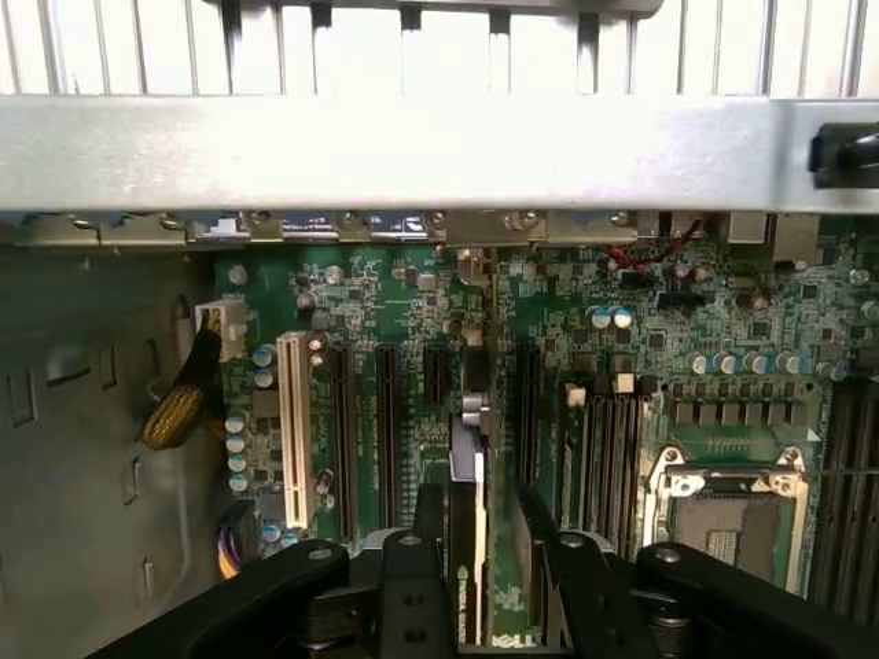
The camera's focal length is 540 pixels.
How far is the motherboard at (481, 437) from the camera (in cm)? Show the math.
True span ≈ 28.3 cm
Edges: (228, 459), (859, 405)
Span in the image = √((859 - 228)² + (459 - 405)²) = 633 px
Depth = focal length × true span / span in the image = 540 × 28.3 / 633 = 24.1 cm
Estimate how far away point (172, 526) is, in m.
0.21
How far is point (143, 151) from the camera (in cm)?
7.9
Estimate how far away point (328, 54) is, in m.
0.24
